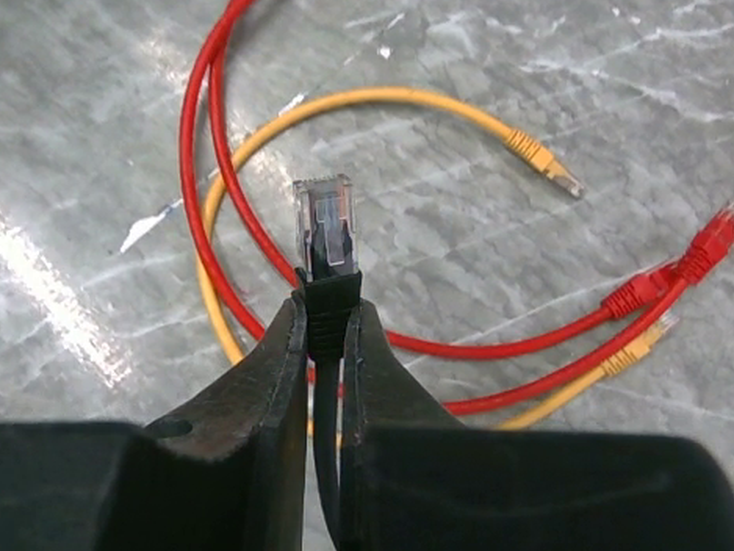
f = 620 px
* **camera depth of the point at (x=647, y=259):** 11.6 inches.
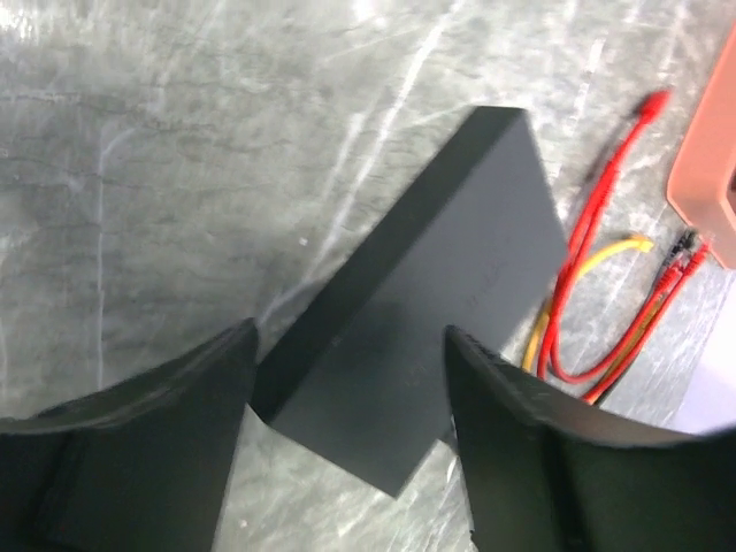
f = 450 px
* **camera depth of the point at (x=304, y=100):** 5.9 inches.
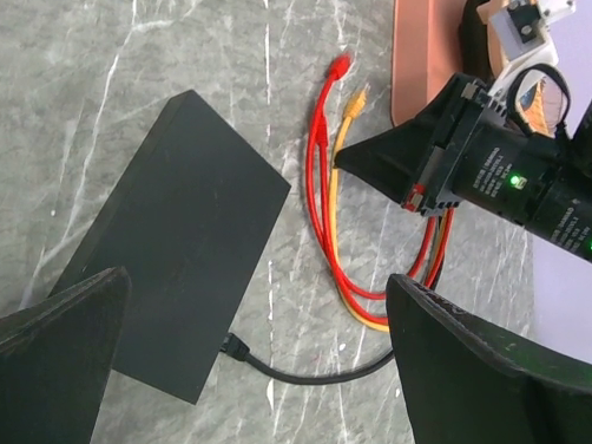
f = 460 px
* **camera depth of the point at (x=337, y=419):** 15.6 inches.
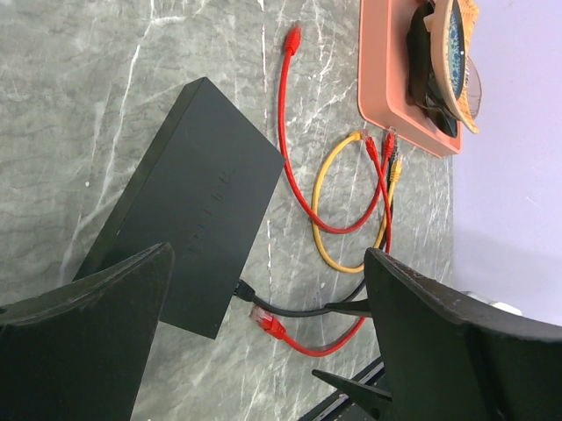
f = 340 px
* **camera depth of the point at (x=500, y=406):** 2.4 inches.
